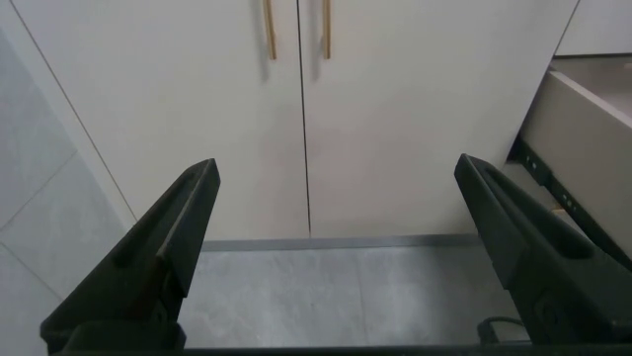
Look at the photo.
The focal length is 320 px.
Where along the depth axis is the spot at (428,315), counting from the camera, in cm? Use a full sentence.
Looking through the camera, the spot at (428,315) is about 73.6cm away.

In this picture, how far from the camera is the spot at (204,70), in cm? Use a full sentence.
The spot at (204,70) lies at roughly 50.6cm from the camera.

What's the camera's distance to the spot at (178,101), in cm? Use a full sentence.
The distance between the lens and the spot at (178,101) is 54.1cm.

Find the depth of the spot at (339,192). Use cm. Use a full sentence.
From the lens, the spot at (339,192) is about 68.0cm away.

I'd like the distance from the camera to the spot at (186,136). Use cm. Use a full sentence.
From the look of it, the spot at (186,136) is 58.6cm from the camera.

Less than 31cm from the camera: is that where the spot at (253,322) is? Answer yes or no.
no

I'd like the distance from the camera to the spot at (384,44). Use cm. Use a full sentence.
The distance between the lens and the spot at (384,44) is 48.1cm.

